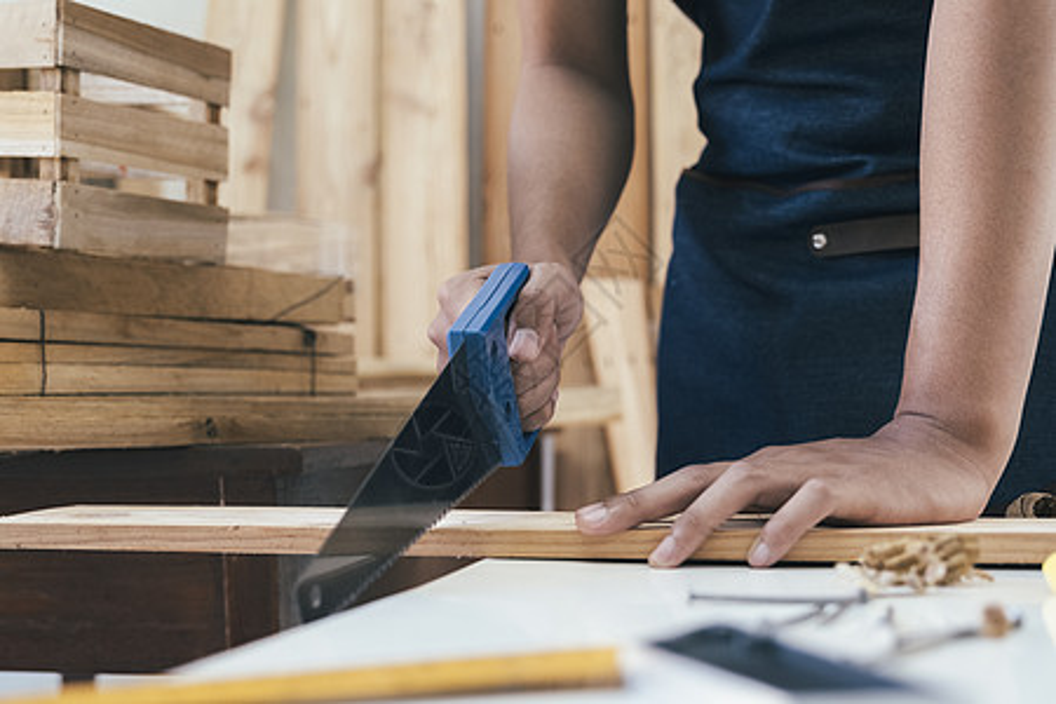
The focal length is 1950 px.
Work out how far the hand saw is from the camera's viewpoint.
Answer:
~117.2 cm
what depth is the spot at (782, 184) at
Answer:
~154.1 cm
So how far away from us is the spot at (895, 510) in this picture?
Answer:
~115.5 cm
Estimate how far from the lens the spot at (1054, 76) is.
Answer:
~119.9 cm
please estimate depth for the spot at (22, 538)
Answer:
~121.4 cm
